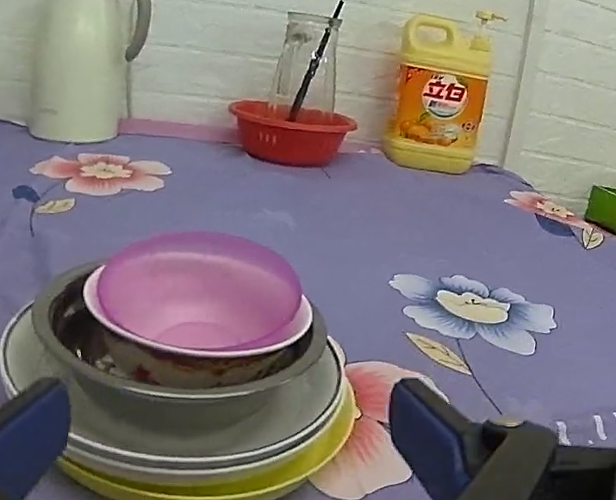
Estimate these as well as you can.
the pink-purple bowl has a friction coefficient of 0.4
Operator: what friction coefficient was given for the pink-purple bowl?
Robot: 0.4
Operator: is the yellow detergent bottle seen at [440, 96] behind the steel bowl seen at [185, 410] depth-wise
Robot: Yep
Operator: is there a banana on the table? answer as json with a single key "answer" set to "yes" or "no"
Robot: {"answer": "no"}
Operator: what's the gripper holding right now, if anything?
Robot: nothing, it's open
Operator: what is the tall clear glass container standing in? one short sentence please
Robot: the glass container is standing in the red basin.
Operator: How far are the white thermos jug seen at [87, 53] and the yellow plate seen at [225, 492] from each other (m)? Leave out the unit.
Robot: 0.686
Operator: What is the distance between the camera and the surface at [10, 137] (m)? Leave out the unit.
Robot: 0.788
